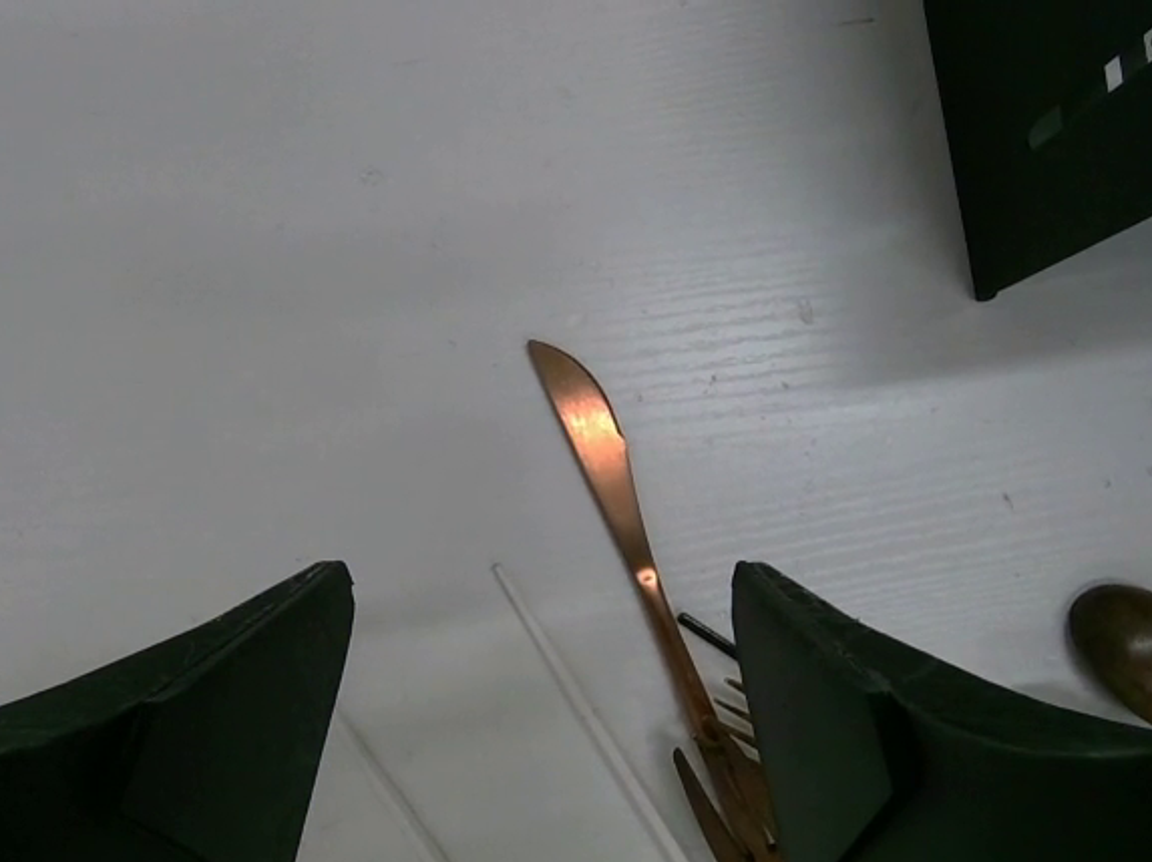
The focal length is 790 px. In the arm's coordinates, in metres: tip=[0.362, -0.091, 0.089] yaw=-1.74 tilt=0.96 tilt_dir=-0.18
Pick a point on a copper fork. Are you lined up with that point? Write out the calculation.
Copper fork: pixel (742, 832)
Where the gripper would land, going straight down: (545, 568)
Offset right in the picture ≈ 0.054 m
Offset up in the picture ≈ -0.075 m
Picture right, in the arm's axes = (cos(yaw), sin(yaw)) = (cos(-1.74), sin(-1.74)) = (-0.168, -0.986)
Picture up, in the arm's axes = (-sin(yaw), cos(yaw)) = (0.986, -0.168)
Move = offset right · picture right + offset up · picture up = 0.054 · (-0.168, -0.986) + (-0.075) · (0.986, -0.168) = (-0.083, -0.041) m
Goal = tip + move = (0.362, -0.091) + (-0.083, -0.041) = (0.279, -0.132) m
Length of the move = √((-0.083)² + (-0.041)²) = 0.093 m
Lined up (within 0.02 m)? 0.093 ≥ 0.02, so no
